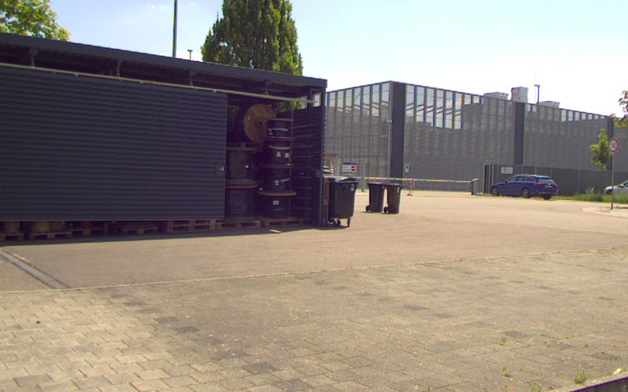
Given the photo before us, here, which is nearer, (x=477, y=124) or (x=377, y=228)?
(x=377, y=228)

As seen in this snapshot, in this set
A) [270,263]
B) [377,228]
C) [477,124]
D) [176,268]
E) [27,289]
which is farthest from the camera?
[477,124]

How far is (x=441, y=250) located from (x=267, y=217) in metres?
6.16

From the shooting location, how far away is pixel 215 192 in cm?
1387

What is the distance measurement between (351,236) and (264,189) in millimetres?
3348

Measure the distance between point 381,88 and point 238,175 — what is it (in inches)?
1638

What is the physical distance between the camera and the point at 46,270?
7660 millimetres

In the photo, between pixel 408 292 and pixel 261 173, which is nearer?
pixel 408 292

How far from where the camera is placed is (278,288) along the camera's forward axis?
6.99 m

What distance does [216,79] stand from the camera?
16023 millimetres

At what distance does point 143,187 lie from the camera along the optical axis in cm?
1293

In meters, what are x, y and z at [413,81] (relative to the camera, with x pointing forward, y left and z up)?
(56.11, -8.71, 9.82)

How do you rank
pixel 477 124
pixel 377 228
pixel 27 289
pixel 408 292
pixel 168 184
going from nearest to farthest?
pixel 27 289, pixel 408 292, pixel 168 184, pixel 377 228, pixel 477 124

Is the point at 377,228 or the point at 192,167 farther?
the point at 377,228

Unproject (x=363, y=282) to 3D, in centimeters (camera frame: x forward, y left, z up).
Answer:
(767, -58, -100)

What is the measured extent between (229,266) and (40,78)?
19.7ft

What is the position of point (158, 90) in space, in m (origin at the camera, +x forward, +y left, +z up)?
(13.04, 3.29, 2.15)

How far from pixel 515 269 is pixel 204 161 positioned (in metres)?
7.15

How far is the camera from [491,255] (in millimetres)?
10579

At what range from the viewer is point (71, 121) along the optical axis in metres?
12.0

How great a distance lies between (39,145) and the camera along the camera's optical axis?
38.2ft

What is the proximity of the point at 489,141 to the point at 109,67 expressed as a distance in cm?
5320

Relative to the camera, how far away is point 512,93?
73.3 metres
